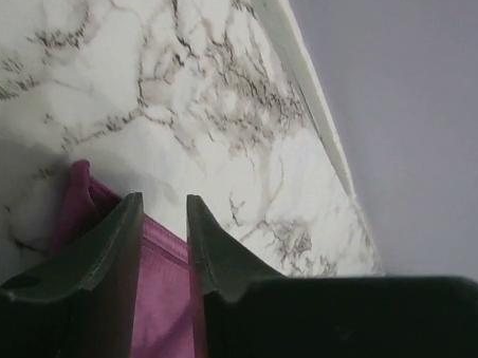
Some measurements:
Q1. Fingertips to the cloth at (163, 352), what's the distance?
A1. The fingertips are 0.09 metres from the cloth at (163, 352).

